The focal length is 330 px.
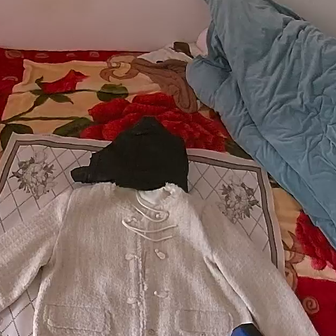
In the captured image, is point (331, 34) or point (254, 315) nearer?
point (254, 315)

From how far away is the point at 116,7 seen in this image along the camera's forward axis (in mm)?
1198

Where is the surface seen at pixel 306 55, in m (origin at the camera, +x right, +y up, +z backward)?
(0.461, 0.374, -0.955)

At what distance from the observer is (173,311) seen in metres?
0.666

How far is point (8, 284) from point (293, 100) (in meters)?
0.962

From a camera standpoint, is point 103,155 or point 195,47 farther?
point 195,47

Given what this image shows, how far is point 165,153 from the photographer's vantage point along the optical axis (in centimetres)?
90.9

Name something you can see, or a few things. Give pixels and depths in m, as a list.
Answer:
- blue duvet (315,135): 0.955 m
- cream tweed jacket (128,279): 0.700 m
- black garment (138,161): 0.879 m

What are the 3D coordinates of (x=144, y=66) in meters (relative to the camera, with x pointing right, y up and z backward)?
(-0.078, 0.407, -1.267)

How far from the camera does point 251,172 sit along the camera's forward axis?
39.73 inches

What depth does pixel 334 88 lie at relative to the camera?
915mm

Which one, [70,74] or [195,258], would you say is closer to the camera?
[195,258]

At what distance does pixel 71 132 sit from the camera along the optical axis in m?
0.994

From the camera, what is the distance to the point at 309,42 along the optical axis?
95.2cm

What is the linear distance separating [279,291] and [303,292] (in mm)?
89

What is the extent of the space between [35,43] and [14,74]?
206mm

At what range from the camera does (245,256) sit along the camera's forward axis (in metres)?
0.785

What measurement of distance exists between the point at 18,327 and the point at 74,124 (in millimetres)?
650
